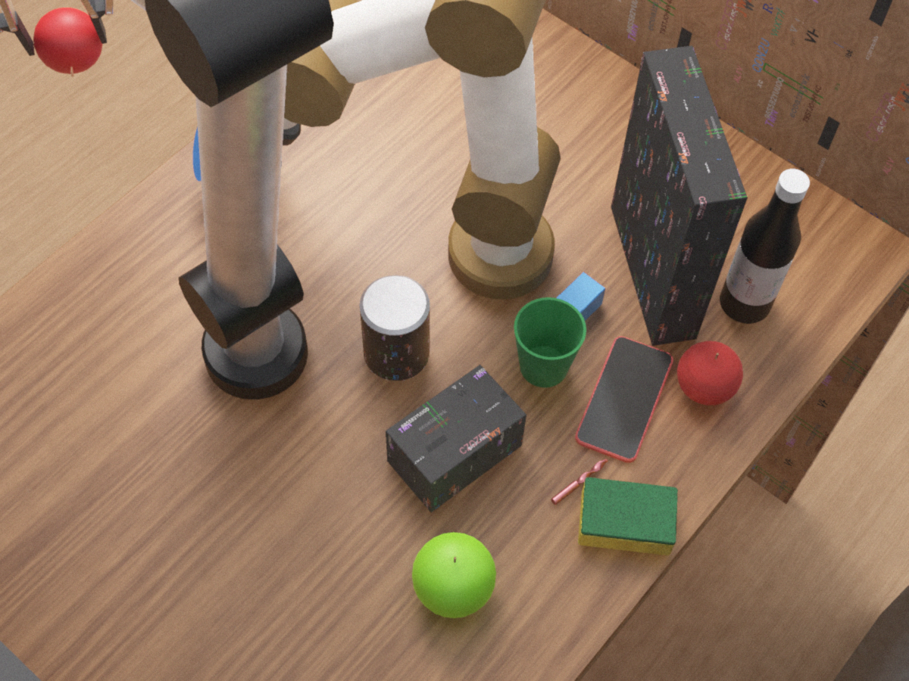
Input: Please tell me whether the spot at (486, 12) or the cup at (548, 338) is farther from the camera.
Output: cup at (548, 338)
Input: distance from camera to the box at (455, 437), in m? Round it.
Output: 1.3
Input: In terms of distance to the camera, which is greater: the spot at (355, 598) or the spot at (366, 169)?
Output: spot at (366, 169)
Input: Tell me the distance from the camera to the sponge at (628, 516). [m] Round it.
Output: 1.3
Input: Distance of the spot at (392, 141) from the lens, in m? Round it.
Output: 1.6
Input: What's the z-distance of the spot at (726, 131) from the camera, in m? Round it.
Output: 1.6
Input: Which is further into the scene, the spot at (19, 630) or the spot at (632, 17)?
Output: spot at (632, 17)
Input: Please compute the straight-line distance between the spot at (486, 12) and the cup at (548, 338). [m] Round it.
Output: 0.4
